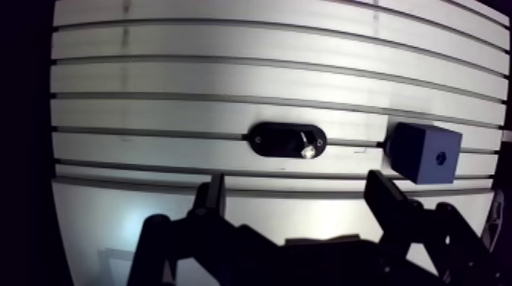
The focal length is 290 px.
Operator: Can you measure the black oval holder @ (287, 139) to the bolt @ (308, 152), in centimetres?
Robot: About 3.1 cm.
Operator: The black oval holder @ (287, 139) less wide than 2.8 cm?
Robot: No.
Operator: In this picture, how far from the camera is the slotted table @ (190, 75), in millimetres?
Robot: About 365 mm.
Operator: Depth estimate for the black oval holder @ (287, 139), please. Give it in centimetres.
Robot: About 37.5 cm.
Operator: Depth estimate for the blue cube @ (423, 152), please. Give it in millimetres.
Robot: About 331 mm.
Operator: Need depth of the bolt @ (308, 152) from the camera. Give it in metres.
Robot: About 0.369 m.
